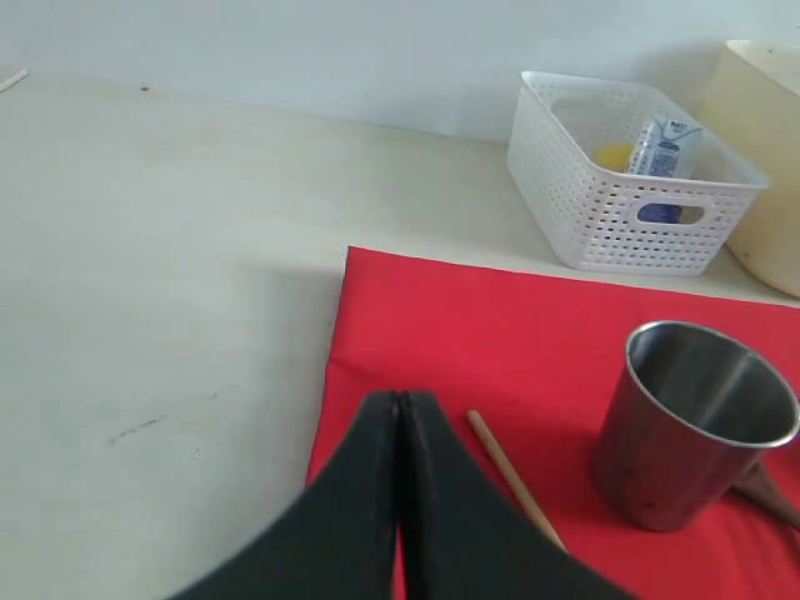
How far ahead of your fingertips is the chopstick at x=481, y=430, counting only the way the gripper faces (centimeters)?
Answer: 18.0 cm
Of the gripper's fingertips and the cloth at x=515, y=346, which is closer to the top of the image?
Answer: the cloth at x=515, y=346
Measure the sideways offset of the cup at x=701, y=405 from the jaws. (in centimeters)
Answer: right 15.4 cm
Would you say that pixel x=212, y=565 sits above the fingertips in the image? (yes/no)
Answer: no
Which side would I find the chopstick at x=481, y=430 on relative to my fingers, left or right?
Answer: right
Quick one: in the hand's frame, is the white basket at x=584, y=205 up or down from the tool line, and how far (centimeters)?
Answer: down 4.3 cm
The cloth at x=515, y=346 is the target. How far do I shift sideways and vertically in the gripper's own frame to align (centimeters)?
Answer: right 7.3 cm, down 10.9 cm
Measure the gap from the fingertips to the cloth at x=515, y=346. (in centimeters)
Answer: 27.9 cm
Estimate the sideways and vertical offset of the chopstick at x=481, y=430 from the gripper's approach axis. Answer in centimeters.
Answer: right 4.4 cm, down 12.5 cm
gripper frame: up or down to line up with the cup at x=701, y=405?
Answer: down
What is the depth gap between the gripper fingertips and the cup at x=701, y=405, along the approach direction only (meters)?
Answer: 0.174 m
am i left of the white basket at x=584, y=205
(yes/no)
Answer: yes
